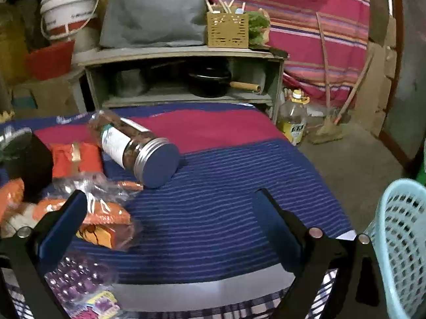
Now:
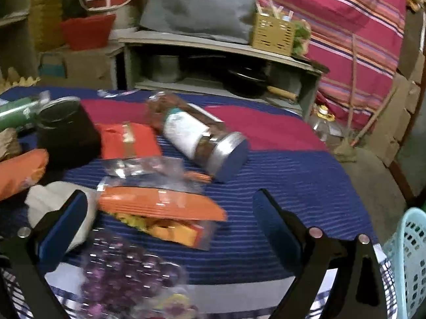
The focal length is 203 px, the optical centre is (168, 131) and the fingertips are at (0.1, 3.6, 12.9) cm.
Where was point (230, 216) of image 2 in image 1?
[161, 219]
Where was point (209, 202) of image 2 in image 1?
[120, 208]
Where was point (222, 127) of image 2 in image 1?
[148, 135]
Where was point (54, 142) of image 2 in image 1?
[19, 170]
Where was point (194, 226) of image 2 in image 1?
[109, 230]
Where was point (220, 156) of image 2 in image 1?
[140, 164]
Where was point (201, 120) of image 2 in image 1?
[128, 133]
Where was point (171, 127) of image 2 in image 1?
[105, 143]
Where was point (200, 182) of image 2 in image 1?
[129, 190]
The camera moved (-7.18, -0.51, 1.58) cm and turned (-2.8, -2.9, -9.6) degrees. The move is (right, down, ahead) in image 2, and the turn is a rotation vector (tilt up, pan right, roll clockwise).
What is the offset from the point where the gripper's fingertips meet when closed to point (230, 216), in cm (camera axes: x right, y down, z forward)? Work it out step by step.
Match in image 1: (161, 219)
Lens distortion: too large to triangulate
Depth by eye ≈ 18.1 cm
Right of the camera ≈ 6.0 cm
Down from the camera ≈ 8.4 cm
Offset = (right, down, depth) - fingertips = (6.0, 8.4, 18.1) - (0.1, 3.6, 12.9) = (5.9, 4.8, 5.2) cm
Between the fingers? no
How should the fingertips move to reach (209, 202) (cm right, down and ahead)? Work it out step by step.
Match in image 1: (120, 208)
Lens distortion: too large to triangulate
Depth by eye ≈ 13.7 cm
Right of the camera ≈ 2.9 cm
Down from the camera ≈ 5.1 cm
Offset = (right, down, depth) - fingertips = (2.9, 5.1, 13.7) - (0.1, 3.6, 12.9) = (2.8, 1.5, 0.8) cm
Between the fingers? maybe
